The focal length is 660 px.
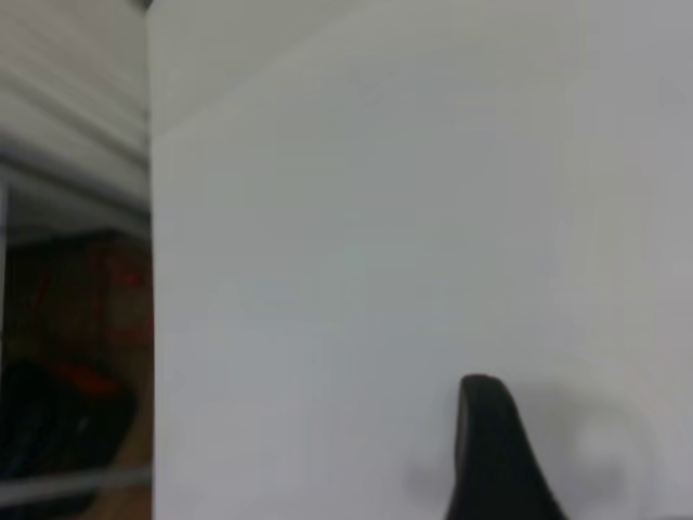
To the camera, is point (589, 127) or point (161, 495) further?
point (161, 495)

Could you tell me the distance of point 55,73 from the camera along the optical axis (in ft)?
2.22

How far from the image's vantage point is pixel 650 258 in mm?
545

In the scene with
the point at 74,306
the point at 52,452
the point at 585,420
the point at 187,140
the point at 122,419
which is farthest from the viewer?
the point at 74,306

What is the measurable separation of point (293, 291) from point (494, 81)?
0.27 metres

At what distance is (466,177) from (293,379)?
24.6 cm

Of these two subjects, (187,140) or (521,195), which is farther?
(187,140)

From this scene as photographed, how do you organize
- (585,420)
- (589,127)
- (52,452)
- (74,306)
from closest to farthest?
(585,420), (589,127), (52,452), (74,306)

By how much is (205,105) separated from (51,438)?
1.37 metres

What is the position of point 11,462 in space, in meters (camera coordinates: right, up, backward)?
(-0.845, -0.480, -1.653)

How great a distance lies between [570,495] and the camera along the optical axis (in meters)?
0.53

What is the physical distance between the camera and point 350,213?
0.63 m

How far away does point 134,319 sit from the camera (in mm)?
2020

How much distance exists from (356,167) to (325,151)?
0.126ft

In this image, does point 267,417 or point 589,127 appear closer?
point 589,127

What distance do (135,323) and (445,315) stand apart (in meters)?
1.61

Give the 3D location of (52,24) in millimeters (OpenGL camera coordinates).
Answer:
(-298, 241, -662)

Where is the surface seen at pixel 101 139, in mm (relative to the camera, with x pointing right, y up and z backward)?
(-280, 143, -741)

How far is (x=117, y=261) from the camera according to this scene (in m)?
2.06

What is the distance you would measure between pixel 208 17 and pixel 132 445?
5.031 feet

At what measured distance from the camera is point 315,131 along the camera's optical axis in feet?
2.17

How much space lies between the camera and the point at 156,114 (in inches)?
28.66

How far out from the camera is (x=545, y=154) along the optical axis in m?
0.59
